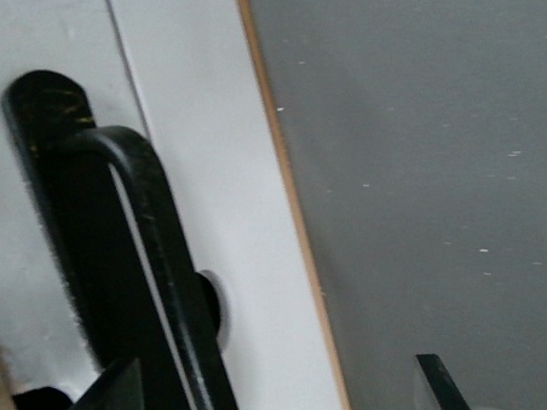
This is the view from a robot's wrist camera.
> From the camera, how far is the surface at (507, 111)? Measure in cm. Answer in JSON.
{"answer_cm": 23.5}
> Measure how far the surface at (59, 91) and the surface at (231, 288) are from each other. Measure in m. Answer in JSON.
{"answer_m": 0.107}
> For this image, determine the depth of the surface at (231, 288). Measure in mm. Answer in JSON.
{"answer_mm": 214}
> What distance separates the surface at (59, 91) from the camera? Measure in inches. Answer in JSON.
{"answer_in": 6.1}
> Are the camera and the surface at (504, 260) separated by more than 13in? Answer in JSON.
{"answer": false}
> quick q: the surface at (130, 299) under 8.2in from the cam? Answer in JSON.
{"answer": true}
